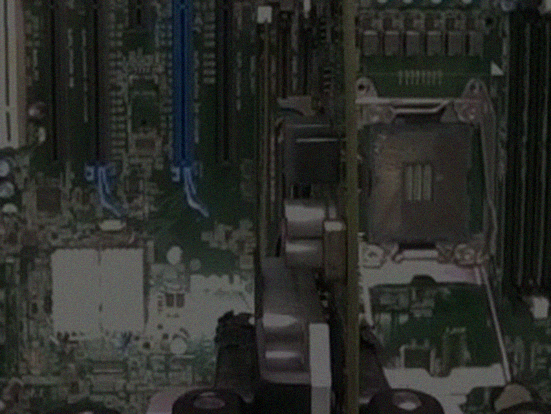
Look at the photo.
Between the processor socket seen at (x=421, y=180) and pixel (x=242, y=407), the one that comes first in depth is pixel (x=242, y=407).
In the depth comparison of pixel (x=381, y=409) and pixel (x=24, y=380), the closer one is pixel (x=381, y=409).
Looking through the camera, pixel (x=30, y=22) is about 13 inches away.
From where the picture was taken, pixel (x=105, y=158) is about 13 inches away.
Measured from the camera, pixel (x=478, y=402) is 15 inches away.
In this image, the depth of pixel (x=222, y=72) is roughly 13 inches.
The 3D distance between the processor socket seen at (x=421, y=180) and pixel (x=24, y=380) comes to 9 inches.
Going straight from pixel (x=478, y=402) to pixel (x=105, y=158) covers 9 inches.
